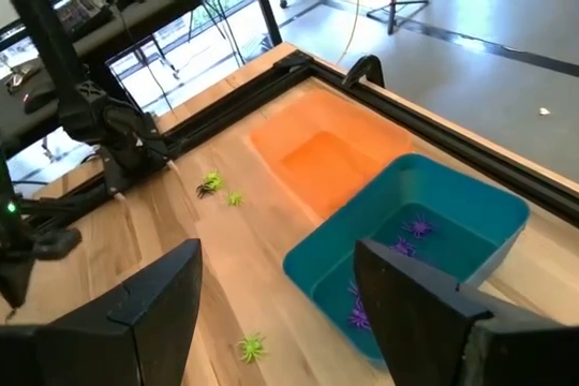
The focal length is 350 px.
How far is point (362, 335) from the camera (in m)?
0.320
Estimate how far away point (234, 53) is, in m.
2.902
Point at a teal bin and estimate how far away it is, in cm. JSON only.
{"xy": [475, 214], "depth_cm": 33.3}
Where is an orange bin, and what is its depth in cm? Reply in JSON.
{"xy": [327, 143], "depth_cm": 51.3}
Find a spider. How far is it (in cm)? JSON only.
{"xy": [251, 342], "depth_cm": 35.7}
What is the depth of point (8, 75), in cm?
121.7
